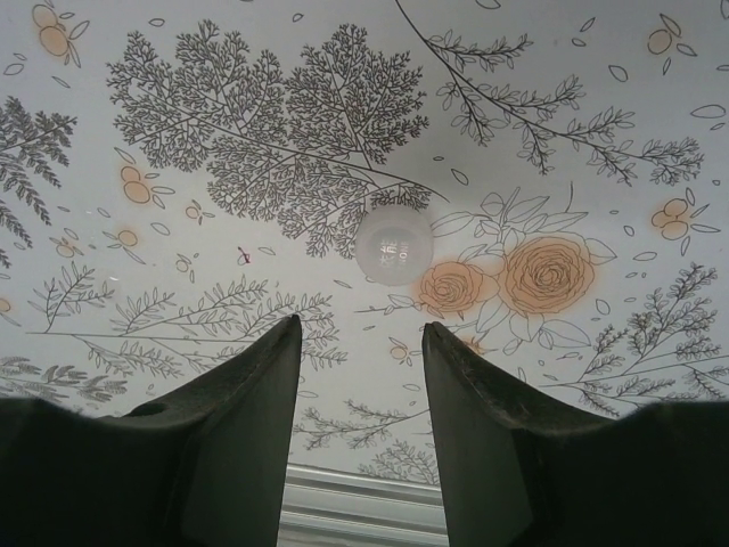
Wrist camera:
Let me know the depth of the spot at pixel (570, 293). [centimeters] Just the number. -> 19.6
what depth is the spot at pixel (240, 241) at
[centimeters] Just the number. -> 19.7
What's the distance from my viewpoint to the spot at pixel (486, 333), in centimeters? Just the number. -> 21.0
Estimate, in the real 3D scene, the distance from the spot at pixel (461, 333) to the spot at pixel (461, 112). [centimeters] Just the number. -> 10.0
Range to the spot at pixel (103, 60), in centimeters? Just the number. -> 16.5
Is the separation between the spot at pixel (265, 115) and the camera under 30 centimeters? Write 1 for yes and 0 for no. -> 1
